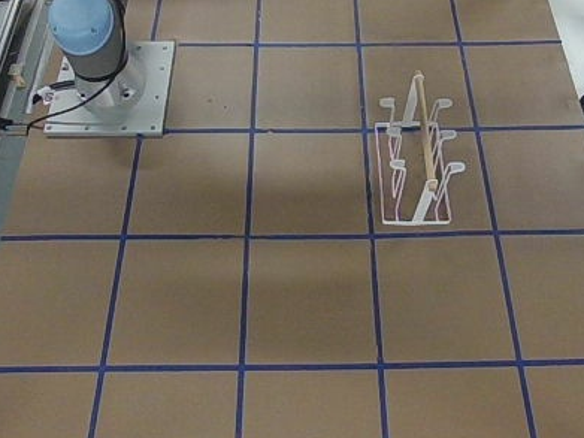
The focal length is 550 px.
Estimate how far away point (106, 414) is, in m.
0.909
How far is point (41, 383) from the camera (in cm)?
93.2
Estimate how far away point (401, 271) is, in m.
1.023
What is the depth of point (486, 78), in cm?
124.1
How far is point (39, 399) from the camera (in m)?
0.919
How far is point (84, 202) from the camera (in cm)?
109.6
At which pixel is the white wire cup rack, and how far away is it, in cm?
(415, 177), 112.0 cm
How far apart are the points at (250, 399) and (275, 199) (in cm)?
37.2
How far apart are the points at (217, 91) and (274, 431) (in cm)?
69.7
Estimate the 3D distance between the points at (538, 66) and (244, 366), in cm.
91.2
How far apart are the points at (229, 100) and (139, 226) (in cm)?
33.7
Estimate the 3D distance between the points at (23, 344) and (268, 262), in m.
0.451
